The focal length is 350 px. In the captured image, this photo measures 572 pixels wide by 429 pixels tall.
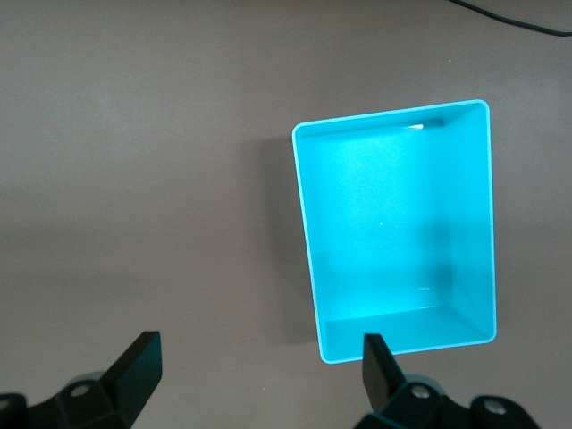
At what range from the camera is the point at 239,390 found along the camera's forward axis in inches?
22.73

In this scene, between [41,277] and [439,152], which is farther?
[41,277]

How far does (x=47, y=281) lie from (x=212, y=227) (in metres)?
0.279

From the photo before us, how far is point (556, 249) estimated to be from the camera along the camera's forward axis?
540 mm

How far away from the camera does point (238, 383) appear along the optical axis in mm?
575

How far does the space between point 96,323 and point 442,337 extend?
1.722 feet

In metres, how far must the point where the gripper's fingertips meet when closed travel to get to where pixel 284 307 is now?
0.398

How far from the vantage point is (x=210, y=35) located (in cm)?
48.4

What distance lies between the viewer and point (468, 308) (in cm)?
48.9

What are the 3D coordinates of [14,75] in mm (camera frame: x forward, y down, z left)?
(490, -201, 391)

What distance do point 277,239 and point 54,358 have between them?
0.421 m

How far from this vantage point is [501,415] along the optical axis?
92 mm

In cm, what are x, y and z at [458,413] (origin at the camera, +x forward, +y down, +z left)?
(10.1, 5.8, -5.1)

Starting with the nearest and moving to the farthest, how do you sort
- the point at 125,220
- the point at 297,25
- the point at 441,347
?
1. the point at 441,347
2. the point at 297,25
3. the point at 125,220

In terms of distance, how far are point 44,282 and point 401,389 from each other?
0.608 m

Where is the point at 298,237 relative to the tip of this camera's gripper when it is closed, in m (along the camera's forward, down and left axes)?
(0.370, -0.027, -0.026)

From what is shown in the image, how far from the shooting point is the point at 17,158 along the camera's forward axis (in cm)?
51.0

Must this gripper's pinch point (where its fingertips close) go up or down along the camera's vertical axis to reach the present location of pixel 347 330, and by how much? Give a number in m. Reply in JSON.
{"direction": "down", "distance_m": 0.114}

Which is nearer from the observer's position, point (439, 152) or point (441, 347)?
point (441, 347)

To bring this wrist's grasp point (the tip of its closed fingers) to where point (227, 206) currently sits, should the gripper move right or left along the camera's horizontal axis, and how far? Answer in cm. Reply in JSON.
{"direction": "left", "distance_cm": 8.1}

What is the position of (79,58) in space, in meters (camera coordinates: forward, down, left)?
(0.487, -0.224, 0.297)

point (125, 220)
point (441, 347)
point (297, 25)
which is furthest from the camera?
point (125, 220)

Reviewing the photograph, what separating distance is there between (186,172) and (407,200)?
33.6 cm

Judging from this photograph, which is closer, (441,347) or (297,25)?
(441,347)

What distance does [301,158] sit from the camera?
1.665 feet

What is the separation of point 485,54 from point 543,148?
167 millimetres

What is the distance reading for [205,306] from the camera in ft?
1.809
